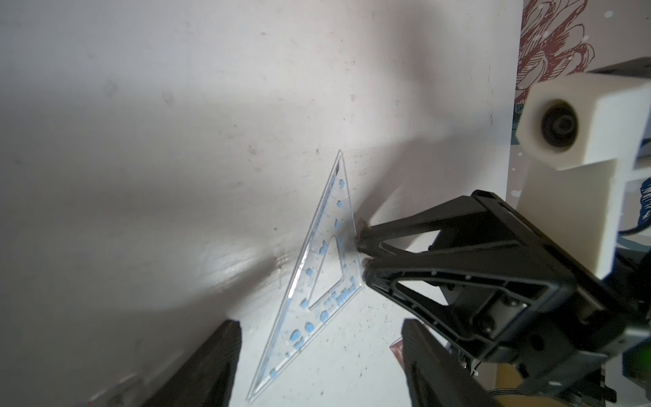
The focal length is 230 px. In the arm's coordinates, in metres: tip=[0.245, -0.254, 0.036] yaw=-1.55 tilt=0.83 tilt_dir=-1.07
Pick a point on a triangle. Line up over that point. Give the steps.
Triangle: pixel (331, 274)
Spot straight below the gripper: (284, 301)
Error right in the image ~ 0.033 m
Error up in the image ~ 0.003 m
Image right, in the arm's axes = (cos(yaw), sin(yaw)) = (cos(-1.55), sin(-1.55)) = (0.021, -1.000)
Image up, in the arm's axes = (-sin(yaw), cos(yaw)) = (1.000, 0.021)
Move = error right * image right + error up * image up = 0.033 * (0.021, -1.000) + 0.003 * (1.000, 0.021) = (0.004, -0.033) m
Target = tip + move = (0.245, -0.254) + (0.004, -0.033) = (0.249, -0.287) m
Length of the move = sqrt(0.004**2 + (-0.033)**2) = 0.033 m
Lined up before the move (within 0.02 m)? 0.033 >= 0.02, so no
